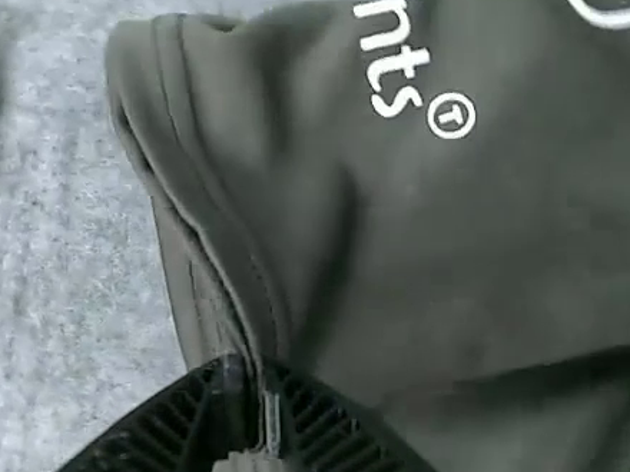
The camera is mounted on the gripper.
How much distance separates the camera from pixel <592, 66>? About 18.0cm from the camera.
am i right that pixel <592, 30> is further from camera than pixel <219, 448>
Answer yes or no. Yes.
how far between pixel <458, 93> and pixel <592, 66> About 3.6cm apart.
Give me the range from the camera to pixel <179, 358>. Close to 19.7cm.
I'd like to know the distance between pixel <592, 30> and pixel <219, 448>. Somewhere around 14.4cm.
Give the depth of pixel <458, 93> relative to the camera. It's 17.6cm away.
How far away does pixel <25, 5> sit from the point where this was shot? Somewhere near 19.9cm.
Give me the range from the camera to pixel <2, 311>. Close to 19.7cm.
